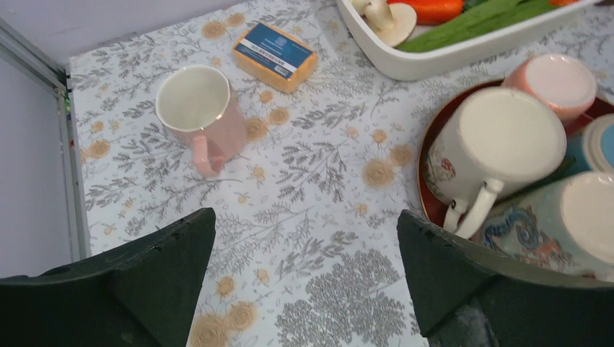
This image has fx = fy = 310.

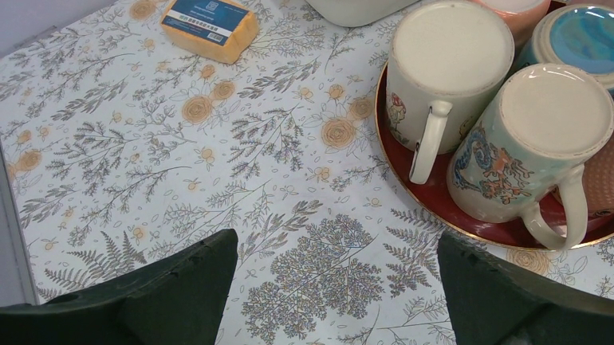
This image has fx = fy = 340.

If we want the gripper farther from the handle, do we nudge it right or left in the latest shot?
left
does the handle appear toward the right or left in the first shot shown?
left
